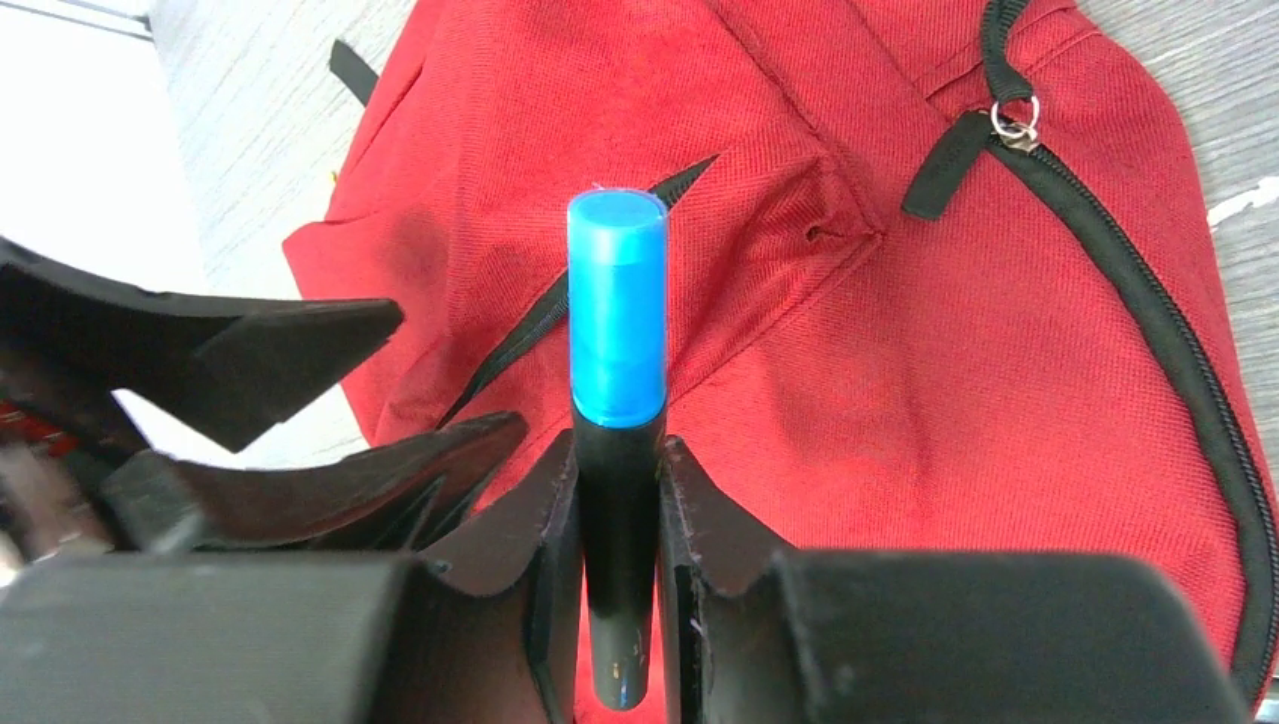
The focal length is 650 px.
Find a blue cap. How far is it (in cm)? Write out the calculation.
Position in the image: (614, 214)
Edge pixels: (617, 190), (617, 427)
Span in the image = 427 - 190 = 237 px
Actual span ≈ 3.6 cm
Distance from the camera = focal length × actual span / span in the image = 650 × 3.6 / 237 = 9.9 cm
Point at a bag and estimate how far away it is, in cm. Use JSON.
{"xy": [956, 385], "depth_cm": 17.6}
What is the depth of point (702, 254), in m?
0.168
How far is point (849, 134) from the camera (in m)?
0.172
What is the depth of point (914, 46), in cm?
18.6
